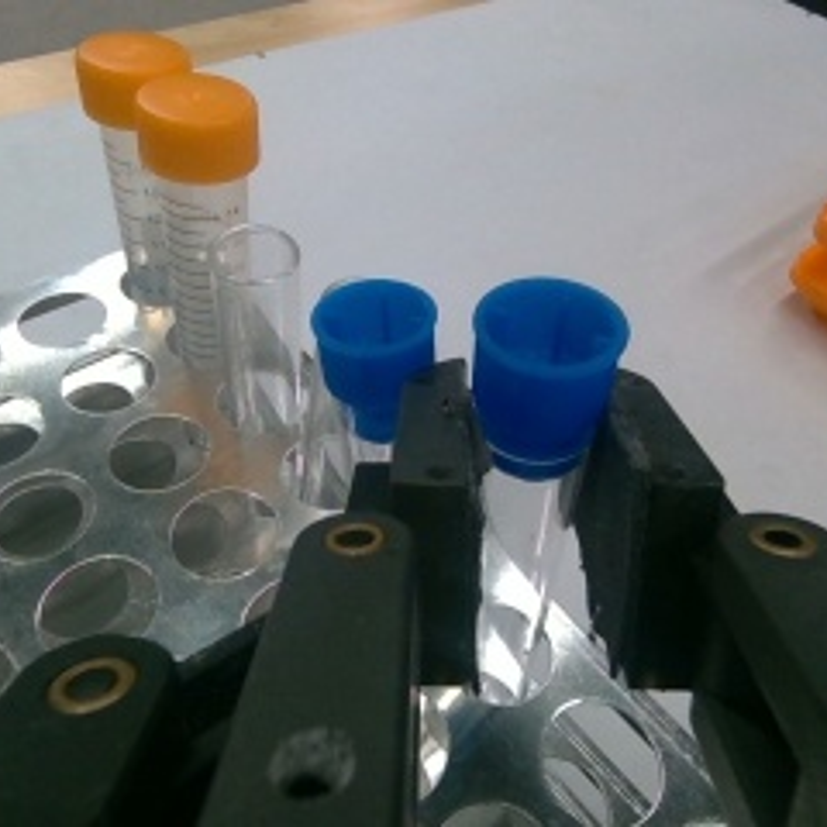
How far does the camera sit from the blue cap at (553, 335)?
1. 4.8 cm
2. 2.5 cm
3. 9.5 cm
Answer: 3.
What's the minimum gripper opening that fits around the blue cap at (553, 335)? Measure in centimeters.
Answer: 1.7 cm
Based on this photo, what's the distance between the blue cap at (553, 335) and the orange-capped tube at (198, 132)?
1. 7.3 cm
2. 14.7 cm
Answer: 1.
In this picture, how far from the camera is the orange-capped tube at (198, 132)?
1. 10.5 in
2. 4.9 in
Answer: 2.
